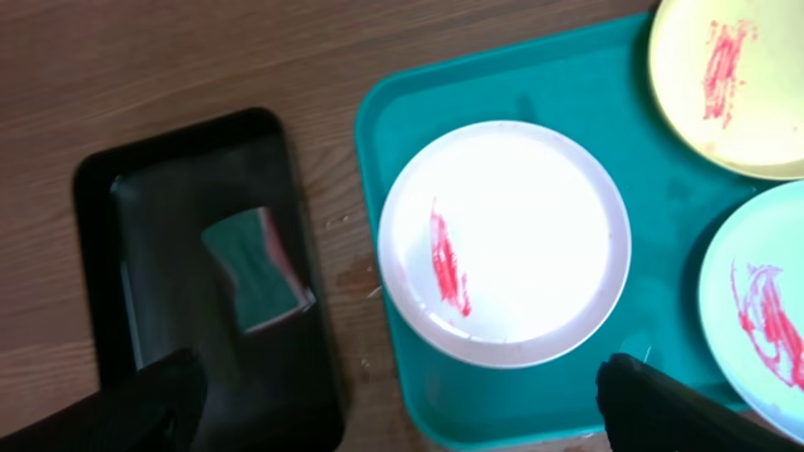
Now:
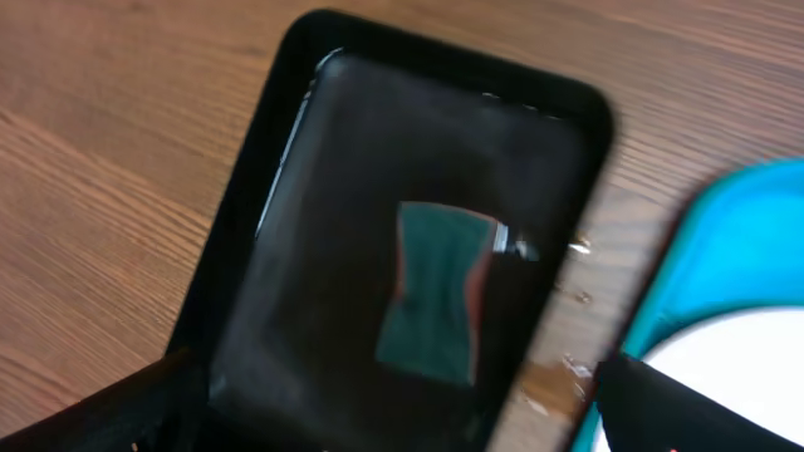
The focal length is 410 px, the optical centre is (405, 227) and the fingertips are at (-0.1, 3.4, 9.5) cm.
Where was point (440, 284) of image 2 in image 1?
[247, 262]
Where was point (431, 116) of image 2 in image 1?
[198, 178]
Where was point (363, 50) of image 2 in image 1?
[134, 167]
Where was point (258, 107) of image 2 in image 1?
[81, 245]
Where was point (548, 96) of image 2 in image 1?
[251, 126]
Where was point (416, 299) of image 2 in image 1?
[243, 281]
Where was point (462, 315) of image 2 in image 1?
[273, 269]
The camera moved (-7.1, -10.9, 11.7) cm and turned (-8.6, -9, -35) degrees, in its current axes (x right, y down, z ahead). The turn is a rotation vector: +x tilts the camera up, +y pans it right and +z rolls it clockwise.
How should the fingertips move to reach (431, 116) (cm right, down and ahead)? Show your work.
Match in image 1: (198, 178)
Lens distortion: small
With the camera's turn undone = (198, 178) rotated by (8.6, 9, 35) degrees = (344, 30)
Parallax in x = 344 - 431 = -87 px
Pixels from centre = 344 - 405 = -61 px
Depth = (focal length * move right - pixels from centre * move ahead) / parallax = (410 * (-7.1) - (-61) * 11.7) / (-87) = (-2911 - (-713.7)) / (-87) = -2197.3 / (-87) = 25.3 cm
Right of the camera = (x - centre x) * depth / focal length = (431 - 405) * 25.3 / 410 = 1.6 cm
Down from the camera = (y - centre y) * depth / focal length = (116 - 227) * 25.3 / 410 = -6.8 cm
From the fingertips = (right, down, depth) - fingertips = (1.6, -6.8, 25.3) - (-0.1, 3.4, 9.5) = (1.7, -10.2, 15.8) cm
Between the fingers? no
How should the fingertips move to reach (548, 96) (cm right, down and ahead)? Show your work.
Match in image 1: (251, 126)
Lens distortion: small
With the camera's turn undone = (251, 126) rotated by (8.6, 9, 35) degrees = (415, 11)
Parallax in x = 415 - 548 = -133 px
Pixels from centre = 415 - 405 = 10 px
Depth = (focal length * move right - pixels from centre * move ahead) / parallax = (410 * (-7.1) - 10 * 11.7) / (-133) = (-2911 - 117) / (-133) = -3028 / (-133) = 22.8 cm
Right of the camera = (x - centre x) * depth / focal length = (548 - 405) * 22.8 / 410 = 8.0 cm
Down from the camera = (y - centre y) * depth / focal length = (96 - 227) * 22.8 / 410 = -7.3 cm
From the fingertips = (right, down, depth) - fingertips = (8.0, -7.3, 22.8) - (-0.1, 3.4, 9.5) = (8.1, -10.7, 13.3) cm
Between the fingers? no
